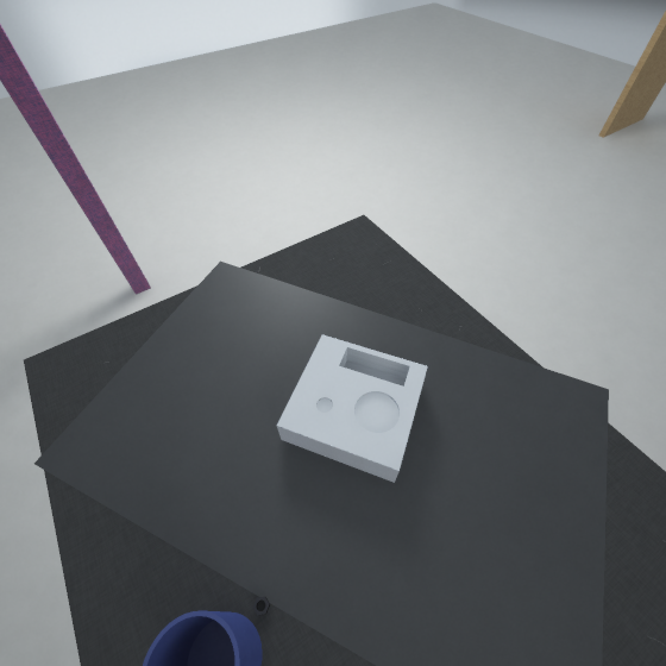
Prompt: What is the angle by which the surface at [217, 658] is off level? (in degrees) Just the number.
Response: 0

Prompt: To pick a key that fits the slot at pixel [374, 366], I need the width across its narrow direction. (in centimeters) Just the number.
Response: 2.9

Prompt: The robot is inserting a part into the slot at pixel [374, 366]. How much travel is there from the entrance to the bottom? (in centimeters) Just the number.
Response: 3.0

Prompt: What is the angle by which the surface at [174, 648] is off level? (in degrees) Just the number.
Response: 90

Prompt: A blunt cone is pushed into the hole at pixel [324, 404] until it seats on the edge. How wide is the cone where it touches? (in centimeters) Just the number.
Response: 1.9

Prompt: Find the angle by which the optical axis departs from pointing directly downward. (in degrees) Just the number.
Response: 37

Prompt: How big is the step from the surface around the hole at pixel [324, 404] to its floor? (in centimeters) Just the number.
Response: 0.3

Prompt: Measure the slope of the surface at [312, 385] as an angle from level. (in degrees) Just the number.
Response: 0

